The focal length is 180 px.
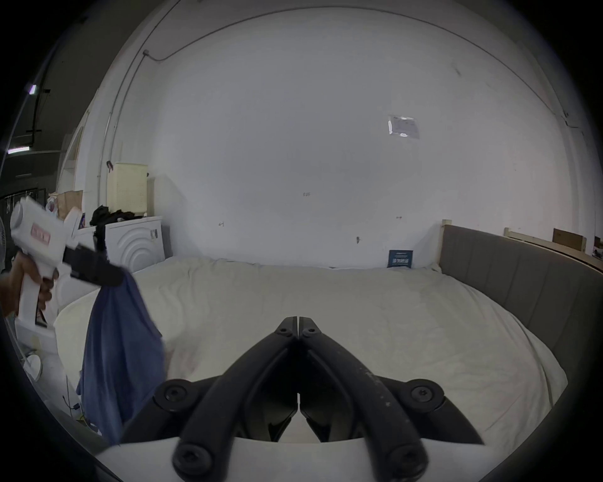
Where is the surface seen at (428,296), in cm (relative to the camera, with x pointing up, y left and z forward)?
(-24.0, -55.7, 63.0)

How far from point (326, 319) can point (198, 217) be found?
125.6cm

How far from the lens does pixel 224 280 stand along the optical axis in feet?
2.790

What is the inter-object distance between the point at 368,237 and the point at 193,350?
1082 mm

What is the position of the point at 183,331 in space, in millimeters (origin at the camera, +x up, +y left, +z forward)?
(-283, 369, 433)

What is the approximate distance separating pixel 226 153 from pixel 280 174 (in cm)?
46.5

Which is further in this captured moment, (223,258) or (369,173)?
(223,258)

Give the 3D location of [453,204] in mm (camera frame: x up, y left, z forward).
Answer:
(263, -1078, 950)

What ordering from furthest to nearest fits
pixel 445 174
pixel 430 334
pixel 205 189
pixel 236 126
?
pixel 205 189, pixel 236 126, pixel 445 174, pixel 430 334

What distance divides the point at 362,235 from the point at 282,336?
3.610 feet

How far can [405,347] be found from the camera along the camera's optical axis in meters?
0.385

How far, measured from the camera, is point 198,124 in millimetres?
1138

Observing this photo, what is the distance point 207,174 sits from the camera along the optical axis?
120.4cm

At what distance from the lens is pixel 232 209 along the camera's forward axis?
47.93 inches

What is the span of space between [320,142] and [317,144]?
2.0 centimetres

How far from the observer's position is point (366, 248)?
1.114 m

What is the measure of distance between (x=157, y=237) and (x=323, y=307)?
143.4 cm

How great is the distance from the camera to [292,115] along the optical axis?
102.8 cm

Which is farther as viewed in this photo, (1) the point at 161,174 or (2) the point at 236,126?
(1) the point at 161,174

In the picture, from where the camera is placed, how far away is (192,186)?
1.245m

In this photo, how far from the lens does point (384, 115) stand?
3.041ft

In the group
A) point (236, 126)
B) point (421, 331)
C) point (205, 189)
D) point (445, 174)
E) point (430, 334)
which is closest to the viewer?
point (430, 334)

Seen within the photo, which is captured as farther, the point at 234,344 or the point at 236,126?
the point at 236,126
